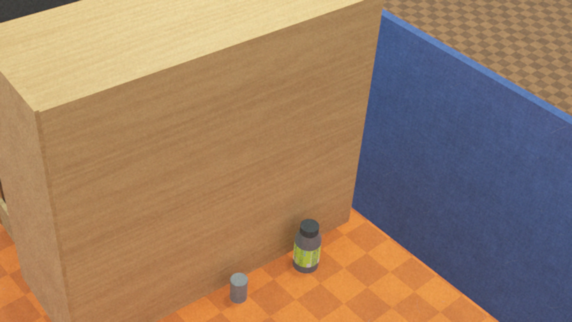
Q: distance between the bottle near (307,246) and the cylinder near (238,287)? Measure in centimeters.
Answer: 13 centimetres.
Which of the surface at (524,290) and the bottle near (307,246) is at the front, depth-wise?
Answer: The bottle near (307,246).
At what distance from the camera does the surface at (330,204) appear? Measure in centimeters.
Answer: 133 centimetres.
Tell me the distance from the viewpoint to the surface at (224,135). Measure in centimeters.
Answer: 107 centimetres.
From the surface at (179,136), how far is the surface at (366,168)? Measure in centimeters.
Answer: 87 centimetres.
Please tell me the depth of the cylinder near (238,287) as seen from the camera. Measure in centimeters.
Answer: 122 centimetres.
Depth to the surface at (366,168), please. Measure in centimeters.
Answer: 183 centimetres.
What's the camera depth reading for the surface at (179,136)? Measure in centimeters.
Answer: 102 centimetres.
